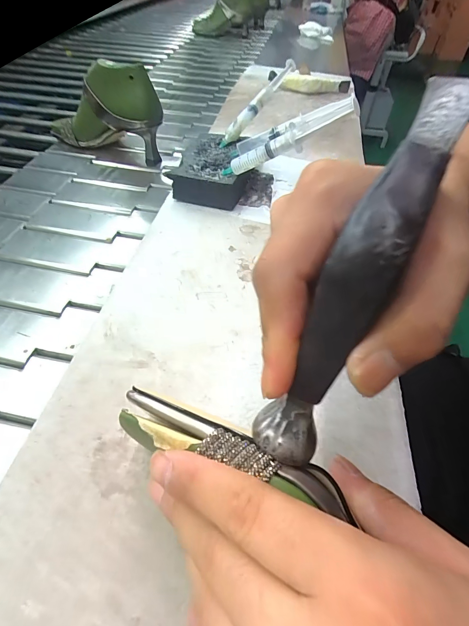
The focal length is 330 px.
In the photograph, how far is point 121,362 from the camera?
0.816 feet

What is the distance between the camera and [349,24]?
5.597 ft

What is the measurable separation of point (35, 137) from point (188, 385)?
66.8cm

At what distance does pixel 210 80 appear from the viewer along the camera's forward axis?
0.90 metres

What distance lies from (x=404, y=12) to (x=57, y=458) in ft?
8.35

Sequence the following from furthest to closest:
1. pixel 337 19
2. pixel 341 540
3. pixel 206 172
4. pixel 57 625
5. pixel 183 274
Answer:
1. pixel 337 19
2. pixel 206 172
3. pixel 183 274
4. pixel 57 625
5. pixel 341 540

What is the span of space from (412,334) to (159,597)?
0.587 feet

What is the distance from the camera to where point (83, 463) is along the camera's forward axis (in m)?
0.20

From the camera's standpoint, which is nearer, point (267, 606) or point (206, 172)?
point (267, 606)

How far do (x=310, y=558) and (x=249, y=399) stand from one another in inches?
5.75

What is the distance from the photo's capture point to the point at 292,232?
120 mm

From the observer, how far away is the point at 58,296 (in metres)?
0.36

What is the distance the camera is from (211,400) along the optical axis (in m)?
0.23

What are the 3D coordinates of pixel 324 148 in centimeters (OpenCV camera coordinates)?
(13.6, -25.0, 49.3)

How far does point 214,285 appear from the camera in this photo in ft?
1.00

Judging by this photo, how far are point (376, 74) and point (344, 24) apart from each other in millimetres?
526

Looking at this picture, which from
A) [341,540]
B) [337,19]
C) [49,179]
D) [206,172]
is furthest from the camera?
[337,19]

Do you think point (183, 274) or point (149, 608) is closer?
point (149, 608)

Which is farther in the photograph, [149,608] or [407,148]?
[149,608]

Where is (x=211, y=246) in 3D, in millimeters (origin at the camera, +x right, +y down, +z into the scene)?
(-24, -70, 341)

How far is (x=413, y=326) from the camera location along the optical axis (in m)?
0.11

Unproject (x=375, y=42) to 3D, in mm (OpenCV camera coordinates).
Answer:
(808, -1550, 1863)

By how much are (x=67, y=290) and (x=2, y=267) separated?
0.312 ft
